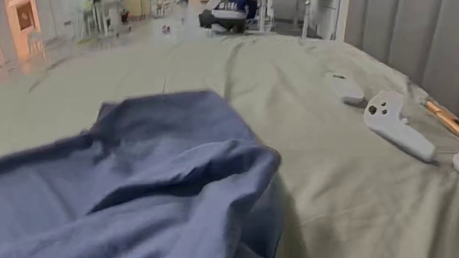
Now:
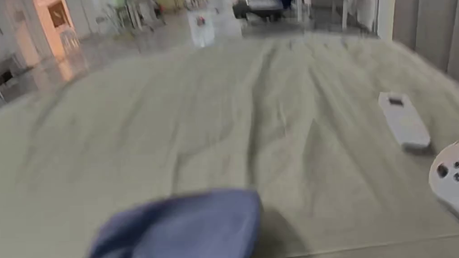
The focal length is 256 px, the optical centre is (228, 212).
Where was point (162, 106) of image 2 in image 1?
[148, 77]
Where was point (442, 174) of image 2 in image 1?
[372, 112]
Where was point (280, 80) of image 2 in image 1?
[246, 63]
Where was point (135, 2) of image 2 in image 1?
[104, 7]
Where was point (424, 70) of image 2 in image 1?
[368, 61]
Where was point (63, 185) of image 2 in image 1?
[64, 126]
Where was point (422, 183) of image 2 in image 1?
[359, 122]
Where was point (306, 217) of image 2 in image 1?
[270, 132]
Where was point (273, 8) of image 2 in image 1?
[238, 18]
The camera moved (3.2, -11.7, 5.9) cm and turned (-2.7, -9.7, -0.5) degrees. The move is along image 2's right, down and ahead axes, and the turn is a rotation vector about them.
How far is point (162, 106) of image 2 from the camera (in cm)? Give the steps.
Same point in image 1: (148, 77)
Lens distortion: too large to triangulate
Depth by eye ≈ 40.9 cm
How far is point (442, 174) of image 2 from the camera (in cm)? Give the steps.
Same point in image 1: (372, 112)
Lens distortion: too large to triangulate
Depth by eye ≈ 21.5 cm
